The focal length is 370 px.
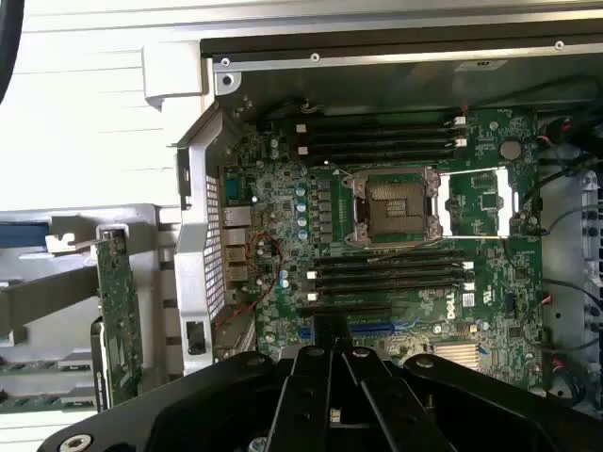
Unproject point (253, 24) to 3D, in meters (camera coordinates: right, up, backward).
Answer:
(-0.046, 0.203, -0.363)

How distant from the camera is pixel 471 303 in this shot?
361mm

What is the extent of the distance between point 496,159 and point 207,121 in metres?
0.28

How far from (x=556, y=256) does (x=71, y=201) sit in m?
0.50

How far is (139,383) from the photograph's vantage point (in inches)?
13.93

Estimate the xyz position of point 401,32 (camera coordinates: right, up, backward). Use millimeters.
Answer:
(56, 110, -204)

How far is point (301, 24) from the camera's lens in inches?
14.25

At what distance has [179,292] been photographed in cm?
20.9

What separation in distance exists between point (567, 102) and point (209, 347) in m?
0.38

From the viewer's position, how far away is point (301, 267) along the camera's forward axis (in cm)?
36.0

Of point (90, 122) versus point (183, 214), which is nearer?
point (183, 214)

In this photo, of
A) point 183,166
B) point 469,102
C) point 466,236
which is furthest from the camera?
point 466,236

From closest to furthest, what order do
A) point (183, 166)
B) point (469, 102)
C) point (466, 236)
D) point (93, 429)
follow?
point (93, 429) → point (183, 166) → point (469, 102) → point (466, 236)

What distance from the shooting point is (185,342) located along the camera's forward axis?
21.1 cm

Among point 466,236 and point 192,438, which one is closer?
point 192,438

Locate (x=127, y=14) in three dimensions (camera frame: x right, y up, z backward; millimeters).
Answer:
(-172, 215, -365)

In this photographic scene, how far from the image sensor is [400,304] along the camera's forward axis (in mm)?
361

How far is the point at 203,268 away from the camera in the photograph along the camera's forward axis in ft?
0.69

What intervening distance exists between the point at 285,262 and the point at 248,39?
20.7 centimetres

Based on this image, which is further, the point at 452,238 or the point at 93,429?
the point at 452,238

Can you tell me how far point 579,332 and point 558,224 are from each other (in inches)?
4.51

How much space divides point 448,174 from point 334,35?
19.4 centimetres

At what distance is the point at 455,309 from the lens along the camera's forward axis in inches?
14.22
